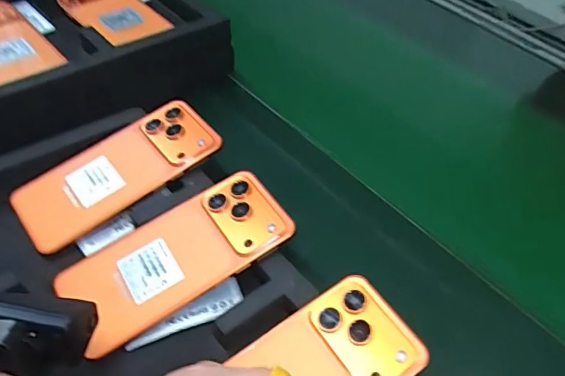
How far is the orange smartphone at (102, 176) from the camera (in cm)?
38.9
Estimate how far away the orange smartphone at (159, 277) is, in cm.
34.0
